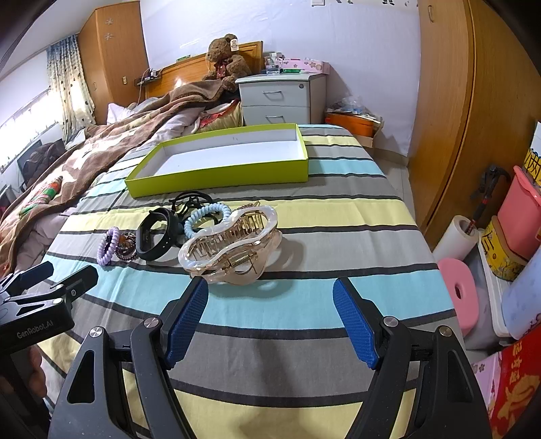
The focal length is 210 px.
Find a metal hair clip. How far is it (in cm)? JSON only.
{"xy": [232, 252], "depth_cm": 15.2}
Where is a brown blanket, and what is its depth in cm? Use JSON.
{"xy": [110, 142], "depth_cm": 87.6}
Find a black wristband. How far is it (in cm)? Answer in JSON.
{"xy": [145, 250], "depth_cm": 19.0}
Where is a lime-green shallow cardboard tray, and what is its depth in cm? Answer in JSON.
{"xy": [258, 154], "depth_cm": 33.2}
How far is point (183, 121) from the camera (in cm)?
82.1
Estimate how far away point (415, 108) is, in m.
0.939
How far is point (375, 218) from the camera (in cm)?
20.7
